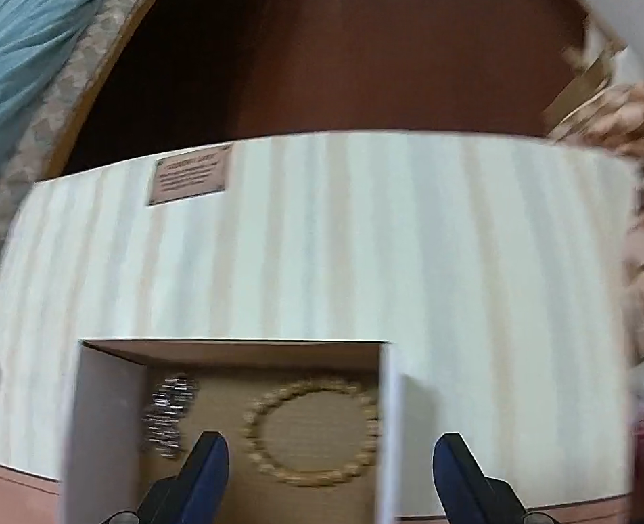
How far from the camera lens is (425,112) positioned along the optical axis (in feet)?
2.94

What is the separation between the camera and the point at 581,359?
0.700ft

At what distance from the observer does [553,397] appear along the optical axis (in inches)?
8.20

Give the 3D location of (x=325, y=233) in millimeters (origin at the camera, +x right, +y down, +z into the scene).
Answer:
(2, -19, 283)

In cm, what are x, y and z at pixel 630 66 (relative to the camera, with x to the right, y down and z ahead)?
(57.5, -40.9, 57.5)

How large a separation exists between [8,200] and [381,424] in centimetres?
54.0

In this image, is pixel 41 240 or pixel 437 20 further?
pixel 437 20

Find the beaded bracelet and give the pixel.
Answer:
[311,439]

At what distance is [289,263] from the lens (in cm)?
27.9

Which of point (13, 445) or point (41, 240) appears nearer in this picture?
point (13, 445)

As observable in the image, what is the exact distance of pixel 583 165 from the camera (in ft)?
0.88

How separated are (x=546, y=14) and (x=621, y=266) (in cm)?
121.8

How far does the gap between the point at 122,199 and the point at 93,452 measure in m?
0.23

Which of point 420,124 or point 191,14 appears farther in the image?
point 191,14

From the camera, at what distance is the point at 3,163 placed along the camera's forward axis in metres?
0.43

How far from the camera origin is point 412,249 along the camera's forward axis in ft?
0.87

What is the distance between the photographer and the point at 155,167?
1.148 feet

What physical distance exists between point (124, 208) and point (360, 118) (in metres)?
0.70

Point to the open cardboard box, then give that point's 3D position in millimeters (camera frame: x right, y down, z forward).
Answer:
(391, 483), at (28, 87, 147)

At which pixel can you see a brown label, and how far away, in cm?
[191, 182], 33.0 cm

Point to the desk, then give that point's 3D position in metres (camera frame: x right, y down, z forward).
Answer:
(15, 483), at (-0.274, 0.179, 0.254)
